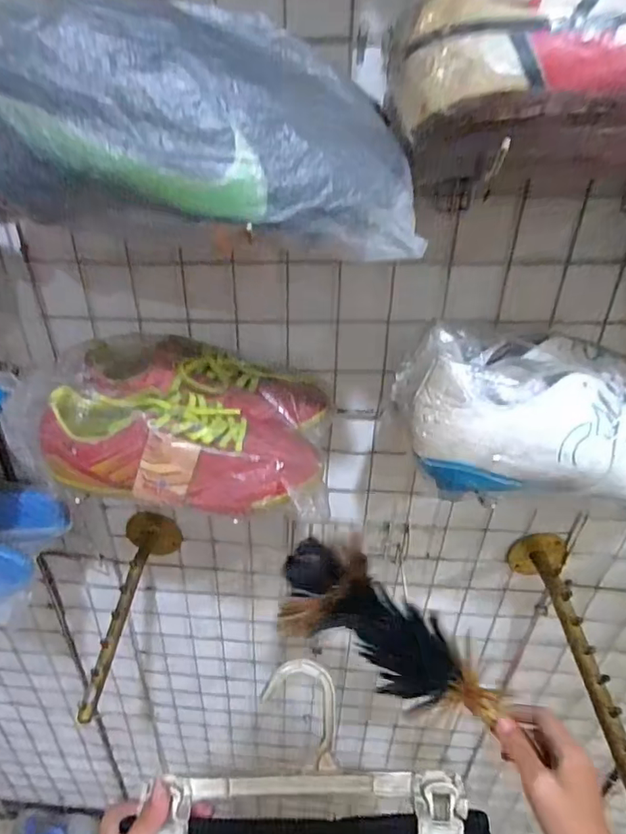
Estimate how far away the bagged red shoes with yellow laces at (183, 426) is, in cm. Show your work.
Edge pixels: (42, 406), (323, 452)
Physical size ≈ 24.1 cm
Size in the image = √((323 - 42)² + (452 - 406)²) = 285 px
Focal length ≈ 500 px
Depth = focal length × physical size / size in the image = 500 × 24.1 / 285 = 42.3 cm
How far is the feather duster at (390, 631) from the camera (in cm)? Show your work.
Edge pixels: (283, 567), (504, 711)
Physical size ≈ 22.6 cm
Size in the image = √((504 - 283)² + (711 - 567)²) = 264 px
Depth = focal length × physical size / size in the image = 500 × 22.6 / 264 = 42.8 cm
